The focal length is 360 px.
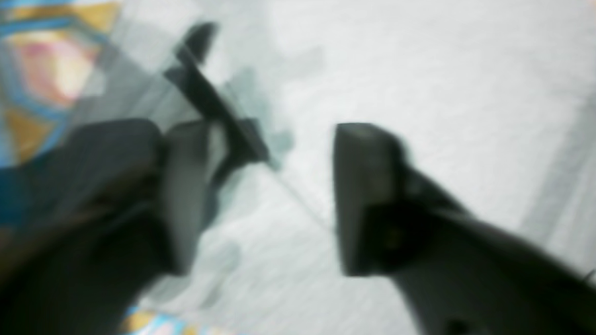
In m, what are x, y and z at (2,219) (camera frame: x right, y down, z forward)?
(-0.103, 0.018, 0.119)

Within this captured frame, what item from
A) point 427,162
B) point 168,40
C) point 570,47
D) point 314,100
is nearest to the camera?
point 168,40

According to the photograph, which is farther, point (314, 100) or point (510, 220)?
point (510, 220)

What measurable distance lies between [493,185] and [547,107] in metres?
0.104

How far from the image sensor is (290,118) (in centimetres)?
18.4

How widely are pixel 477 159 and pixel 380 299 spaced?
13.4 cm

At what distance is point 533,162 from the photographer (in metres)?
0.334

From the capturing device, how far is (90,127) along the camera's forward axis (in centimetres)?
13.2

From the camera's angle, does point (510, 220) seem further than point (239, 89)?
Yes

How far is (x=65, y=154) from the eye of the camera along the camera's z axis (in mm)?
128

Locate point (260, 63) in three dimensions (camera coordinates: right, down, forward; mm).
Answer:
(-18, -50, 171)

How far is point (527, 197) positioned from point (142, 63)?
1.111 ft

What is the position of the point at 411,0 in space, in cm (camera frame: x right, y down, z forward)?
(7.0, -10.3, 22.5)

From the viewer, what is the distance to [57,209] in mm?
128

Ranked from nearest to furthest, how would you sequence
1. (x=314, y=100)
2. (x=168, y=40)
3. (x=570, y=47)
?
(x=168, y=40) → (x=314, y=100) → (x=570, y=47)

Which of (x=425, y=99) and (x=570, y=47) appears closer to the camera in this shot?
(x=425, y=99)

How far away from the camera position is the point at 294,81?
0.183 m

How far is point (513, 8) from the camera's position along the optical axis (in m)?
0.291

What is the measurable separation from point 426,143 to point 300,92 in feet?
0.354

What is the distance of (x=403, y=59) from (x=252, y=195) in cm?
12.9

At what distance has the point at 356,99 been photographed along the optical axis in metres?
0.208

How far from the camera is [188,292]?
0.533 ft

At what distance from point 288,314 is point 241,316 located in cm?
3.0
